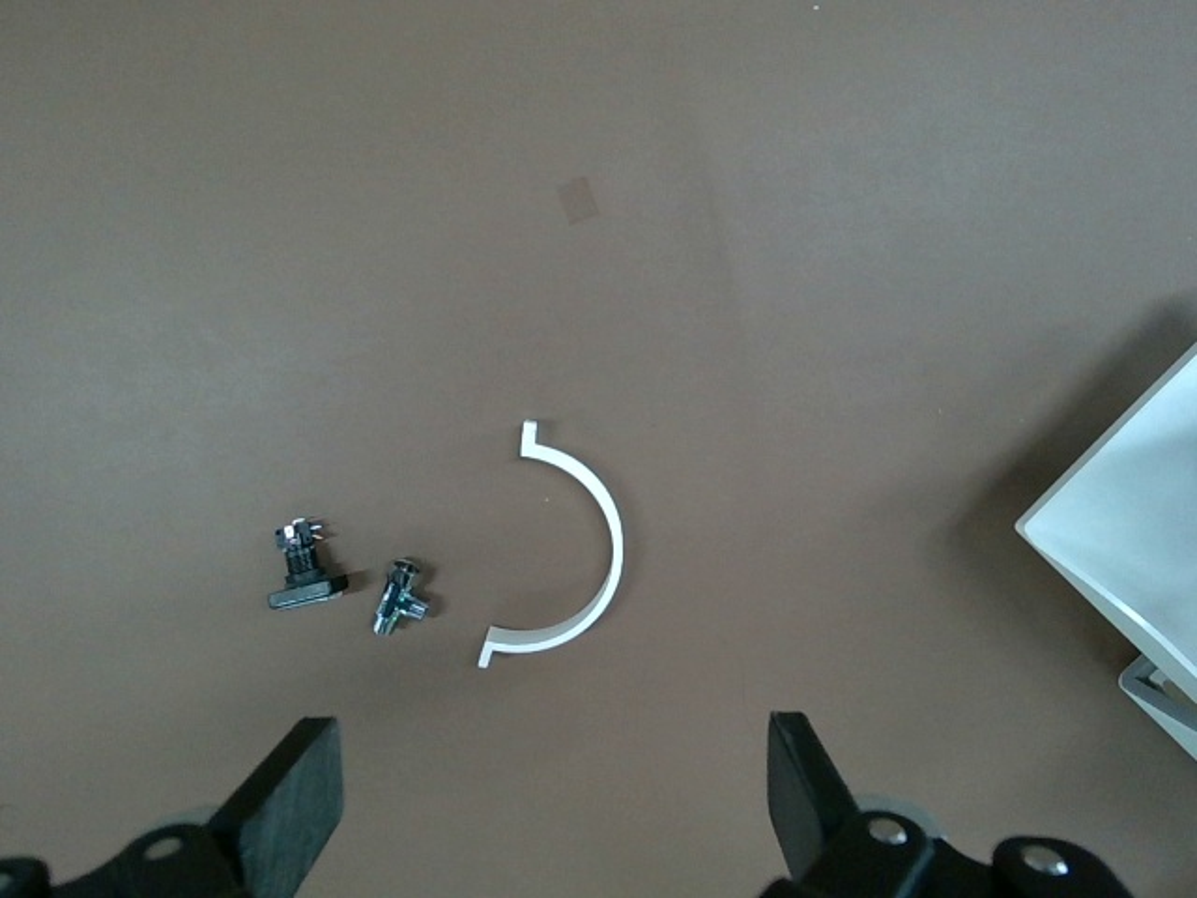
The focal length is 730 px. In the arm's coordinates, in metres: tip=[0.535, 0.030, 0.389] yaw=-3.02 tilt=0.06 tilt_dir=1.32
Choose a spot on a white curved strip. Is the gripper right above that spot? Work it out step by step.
White curved strip: pixel (500, 640)
Spot straight below the gripper: (602, 463)
Gap right in the picture ≈ -0.082 m
Gap up in the picture ≈ -0.136 m
Picture right, in the arm's axes = (cos(yaw), sin(yaw)) = (cos(-3.02), sin(-3.02)) = (-0.993, -0.121)
Picture up, in the arm's axes = (-sin(yaw), cos(yaw)) = (0.121, -0.993)
Move = gap right * picture right + gap up * picture up = -0.082 * (-0.993, -0.121) + (-0.136) * (0.121, -0.993) = (0.065, 0.145) m
Goal = tip + move = (0.535, 0.030) + (0.065, 0.145) = (0.600, 0.175) m
Distance to move = sqrt(0.065^2 + 0.145^2) = 0.159 m
Lined up (within 0.02 m)? 0.159 >= 0.02, so no
